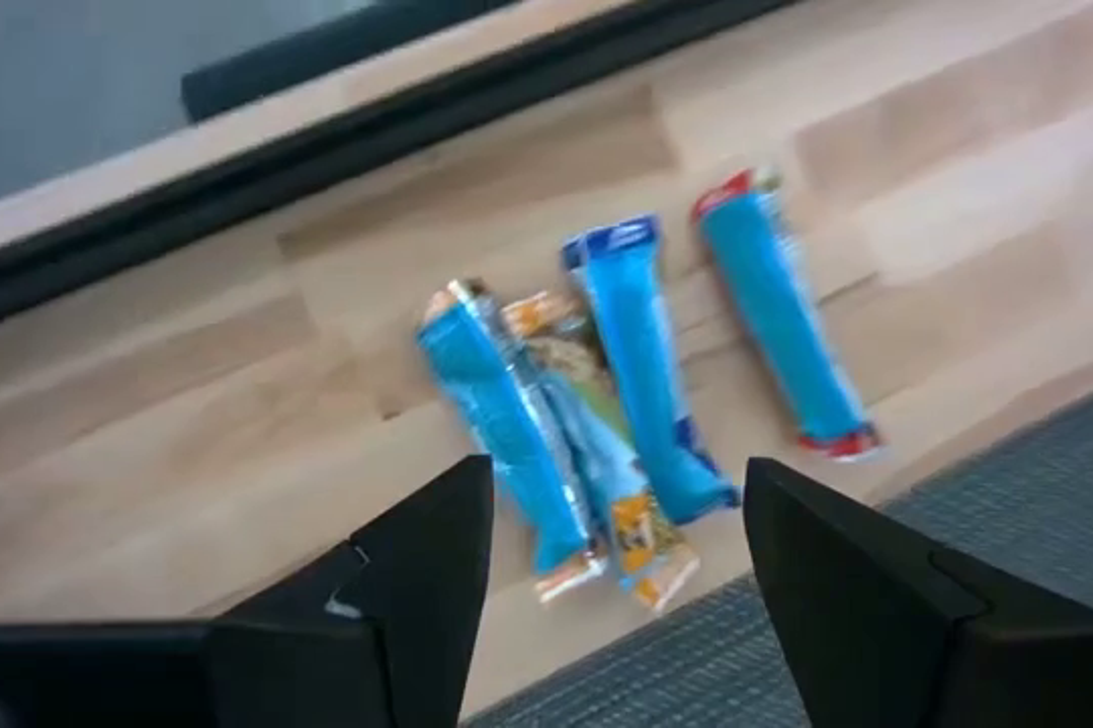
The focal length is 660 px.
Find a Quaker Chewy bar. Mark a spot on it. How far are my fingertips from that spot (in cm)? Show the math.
Where the fingertips would meet: pixel (621, 484), depth: about 11.0 cm
Quaker Chewy bar: pixel (737, 211), depth: about 27.2 cm
Ahead = object depth - fingertip depth = 27.2 - 11.0 = 16.2 cm
Right of the fingertips: about 6.3 cm
Down from the fingertips: about -8.5 cm
Straight-line distance = sqrt(ahead^2 + right^2 + down^2) = sqrt(16.2^2 + 6.3^2 + (-8.5)^2) = 19.3 cm
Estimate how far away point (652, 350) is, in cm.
26.4
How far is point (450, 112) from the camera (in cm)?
26.1
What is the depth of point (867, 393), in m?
0.306
